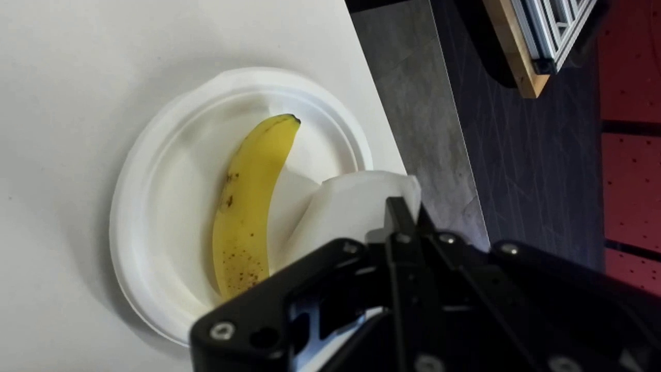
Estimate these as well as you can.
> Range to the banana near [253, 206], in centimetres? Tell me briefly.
The banana near [253, 206] has a depth from the camera of 27 cm.
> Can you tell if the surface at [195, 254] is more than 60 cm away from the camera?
nope
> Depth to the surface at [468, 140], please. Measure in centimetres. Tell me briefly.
The range from the camera to the surface at [468, 140] is 196 cm.
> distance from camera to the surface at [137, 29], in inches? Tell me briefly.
In this image, the depth of the surface at [137, 29] is roughly 9 in.
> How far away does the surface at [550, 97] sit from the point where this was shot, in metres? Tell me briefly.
From where the picture was taken, the surface at [550, 97] is about 2.37 m away.
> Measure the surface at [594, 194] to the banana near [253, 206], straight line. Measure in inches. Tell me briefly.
The banana near [253, 206] lies at a distance from the surface at [594, 194] of about 141 in.
